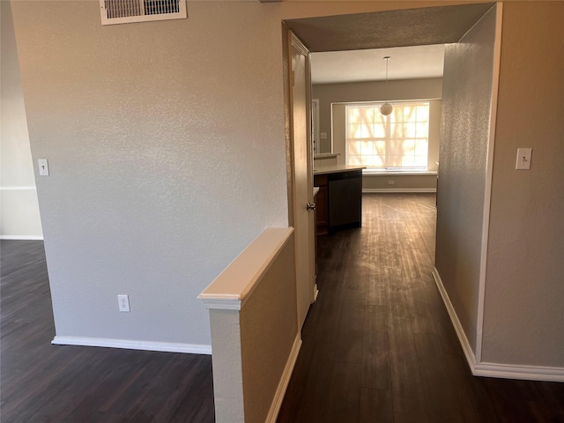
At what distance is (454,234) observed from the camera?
3004 mm

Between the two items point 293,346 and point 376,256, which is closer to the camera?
point 293,346

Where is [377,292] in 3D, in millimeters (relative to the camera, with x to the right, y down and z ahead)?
(850, 717, 3586)

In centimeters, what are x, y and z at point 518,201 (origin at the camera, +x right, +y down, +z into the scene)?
(127, -5, 217)

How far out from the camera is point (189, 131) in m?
2.43

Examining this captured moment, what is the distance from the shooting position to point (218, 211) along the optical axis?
2.51 meters

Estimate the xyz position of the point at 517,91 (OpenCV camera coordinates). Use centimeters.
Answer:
(122, -62, 208)

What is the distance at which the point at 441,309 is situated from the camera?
3.19 meters

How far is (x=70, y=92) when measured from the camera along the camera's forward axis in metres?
2.51

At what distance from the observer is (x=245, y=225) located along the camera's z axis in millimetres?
2492

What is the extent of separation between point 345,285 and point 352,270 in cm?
41

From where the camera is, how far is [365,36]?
259 cm

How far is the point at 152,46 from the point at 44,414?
212 centimetres

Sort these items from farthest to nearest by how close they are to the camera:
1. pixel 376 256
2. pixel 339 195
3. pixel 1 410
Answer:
pixel 339 195 > pixel 376 256 > pixel 1 410

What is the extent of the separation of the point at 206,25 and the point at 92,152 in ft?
3.52

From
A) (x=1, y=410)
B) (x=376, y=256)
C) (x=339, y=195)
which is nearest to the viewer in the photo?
(x=1, y=410)

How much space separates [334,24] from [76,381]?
2.60 meters

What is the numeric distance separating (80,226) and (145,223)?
47cm

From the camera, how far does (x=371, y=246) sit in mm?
5039

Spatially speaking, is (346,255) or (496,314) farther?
(346,255)

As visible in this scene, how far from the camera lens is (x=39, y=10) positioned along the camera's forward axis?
2438 millimetres

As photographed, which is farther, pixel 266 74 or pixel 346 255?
pixel 346 255

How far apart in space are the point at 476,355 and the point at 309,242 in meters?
1.41
